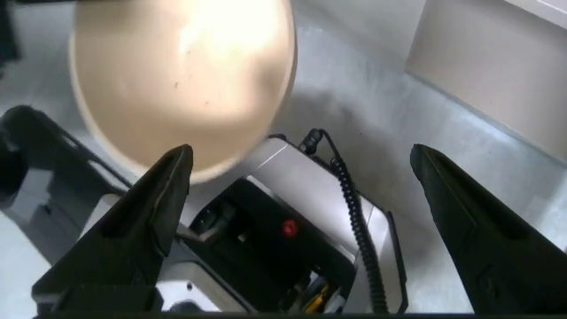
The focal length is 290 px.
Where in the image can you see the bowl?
[177,72]

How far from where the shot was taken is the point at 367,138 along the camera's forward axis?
69.7cm

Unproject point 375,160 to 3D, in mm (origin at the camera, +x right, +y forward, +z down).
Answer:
(214, 687, 4)

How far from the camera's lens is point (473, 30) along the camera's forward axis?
19.91 inches

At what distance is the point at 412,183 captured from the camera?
65.9 centimetres

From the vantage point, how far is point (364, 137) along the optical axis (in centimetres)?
70.0

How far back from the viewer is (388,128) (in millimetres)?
680

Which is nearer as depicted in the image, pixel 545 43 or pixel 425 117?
pixel 545 43

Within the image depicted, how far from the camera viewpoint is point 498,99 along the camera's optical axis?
1.633 ft

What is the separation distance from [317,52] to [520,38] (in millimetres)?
405

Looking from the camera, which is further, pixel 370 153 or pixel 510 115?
pixel 370 153

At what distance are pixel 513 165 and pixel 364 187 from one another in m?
0.295

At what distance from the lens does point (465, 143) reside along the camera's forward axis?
61.7 cm

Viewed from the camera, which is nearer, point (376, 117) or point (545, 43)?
point (545, 43)

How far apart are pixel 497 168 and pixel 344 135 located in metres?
0.323

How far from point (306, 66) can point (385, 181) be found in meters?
0.349

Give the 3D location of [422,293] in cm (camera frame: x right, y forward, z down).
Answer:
(31.3, 66.1, 30.6)

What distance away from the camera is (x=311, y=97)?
2.446 ft
